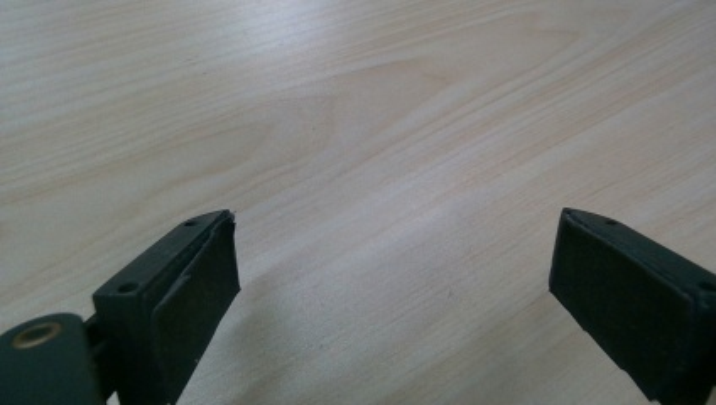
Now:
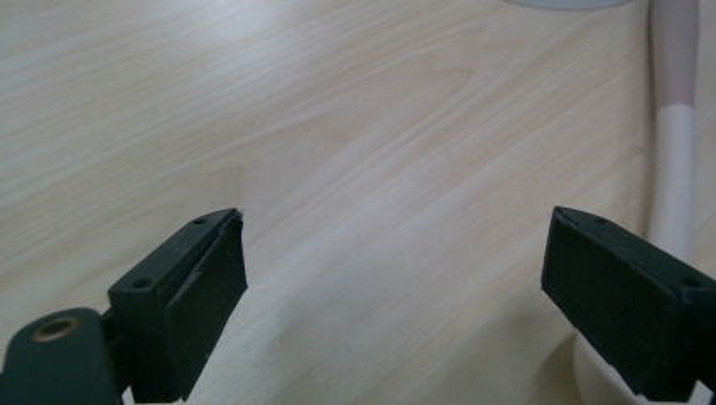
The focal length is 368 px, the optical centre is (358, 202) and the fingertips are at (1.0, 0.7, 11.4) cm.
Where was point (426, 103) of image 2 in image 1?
[530, 58]
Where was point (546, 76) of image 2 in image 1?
[657, 46]
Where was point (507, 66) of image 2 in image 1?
[615, 33]
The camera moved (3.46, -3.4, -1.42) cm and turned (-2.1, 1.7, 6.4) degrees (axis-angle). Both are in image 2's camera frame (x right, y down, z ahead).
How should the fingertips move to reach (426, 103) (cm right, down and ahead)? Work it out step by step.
Same point in image 1: (530, 58)
Lens distortion: small
Without the rotation = (530, 58) rotated by (2.1, -1.7, -6.4) degrees = (502, 26)
Parallax in y = 26 - 103 = -77 px
Pixels from centre = 26 - 202 = -176 px
Depth = (focal length * move down - pixels from centre * move ahead) / parallax = (368 * (-3.4) - (-176) * (-1.42)) / (-77) = (-1251.2 - 249.92) / (-77) = -1501.12 / (-77) = 19.5 cm
Right of the camera = (x - centre x) * depth / focal length = (426 - 358) * 19.5 / 368 = 3.6 cm
Down from the camera = (y - centre y) * depth / focal length = (103 - 202) * 19.5 / 368 = -5.2 cm
Offset = (right, down, depth) - fingertips = (3.6, -5.2, 19.5) - (1.0, 0.7, 11.4) = (2.6, -5.9, 8.1) cm
Between the fingers? no
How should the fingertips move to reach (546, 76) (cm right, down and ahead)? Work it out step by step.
Same point in image 1: (657, 46)
Lens distortion: small
Without the rotation = (657, 46) rotated by (2.1, -1.7, -6.4) degrees = (625, 2)
Parallax in x = 625 - 546 = 79 px
Pixels from centre = 625 - 358 = 267 px
Depth = (focal length * move right - pixels from centre * move ahead) / parallax = (368 * 3.46 - 267 * (-1.42)) / 79 = (1273.28 - (-379.14)) / 79 = 1652.42 / 79 = 20.9 cm
Right of the camera = (x - centre x) * depth / focal length = (546 - 358) * 20.9 / 368 = 10.7 cm
Down from the camera = (y - centre y) * depth / focal length = (76 - 202) * 20.9 / 368 = -7.2 cm
Offset = (right, down, depth) - fingertips = (10.7, -7.2, 20.9) - (1.0, 0.7, 11.4) = (9.7, -7.9, 9.5) cm
Between the fingers? no
